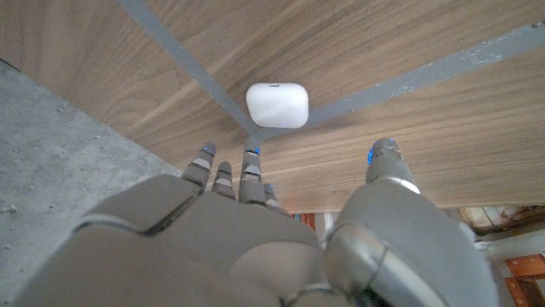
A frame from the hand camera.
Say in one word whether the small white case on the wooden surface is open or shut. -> Shut
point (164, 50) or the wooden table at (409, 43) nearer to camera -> the wooden table at (409, 43)
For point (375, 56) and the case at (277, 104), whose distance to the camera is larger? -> the case at (277, 104)
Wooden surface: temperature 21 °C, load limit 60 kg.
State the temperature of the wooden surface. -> 21 °C
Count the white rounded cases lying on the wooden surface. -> Just one
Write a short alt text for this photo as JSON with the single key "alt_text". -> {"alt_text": "A grey robotic hand reaching toward a small white rounded case on a wooden surface marked with grey tape."}
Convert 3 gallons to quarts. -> 12 quarts
